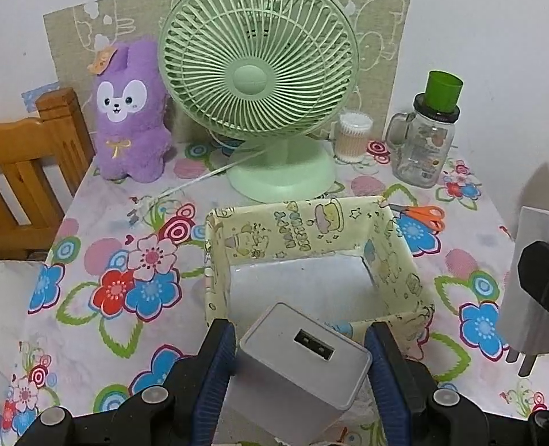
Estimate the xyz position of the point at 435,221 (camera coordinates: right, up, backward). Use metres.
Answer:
(0.240, 0.004, -0.491)

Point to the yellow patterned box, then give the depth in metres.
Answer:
[293, 229], 0.392 metres

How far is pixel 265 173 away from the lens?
53.0 cm

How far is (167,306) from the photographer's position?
0.40 m

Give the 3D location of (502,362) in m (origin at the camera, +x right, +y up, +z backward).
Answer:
(0.268, -0.164, -0.331)

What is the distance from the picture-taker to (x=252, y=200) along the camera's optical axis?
1.711 feet

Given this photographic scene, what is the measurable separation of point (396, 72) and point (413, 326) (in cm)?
45.0

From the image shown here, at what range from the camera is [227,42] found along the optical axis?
30.6cm

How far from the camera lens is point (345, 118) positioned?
552 millimetres

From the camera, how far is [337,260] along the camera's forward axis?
431 mm

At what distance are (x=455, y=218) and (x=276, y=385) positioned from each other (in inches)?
19.26

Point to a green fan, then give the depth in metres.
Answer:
(258,88), 0.342 metres

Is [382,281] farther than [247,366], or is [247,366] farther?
[382,281]

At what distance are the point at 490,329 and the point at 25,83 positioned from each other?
83.9cm

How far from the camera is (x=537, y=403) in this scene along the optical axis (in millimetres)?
287

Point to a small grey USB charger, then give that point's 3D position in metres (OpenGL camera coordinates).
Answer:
[302, 367], at (0.008, -0.043, -0.099)

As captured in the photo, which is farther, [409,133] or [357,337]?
[409,133]

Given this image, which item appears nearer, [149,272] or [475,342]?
[475,342]

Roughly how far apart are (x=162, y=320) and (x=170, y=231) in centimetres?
14.0

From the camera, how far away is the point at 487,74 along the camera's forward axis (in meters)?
0.54
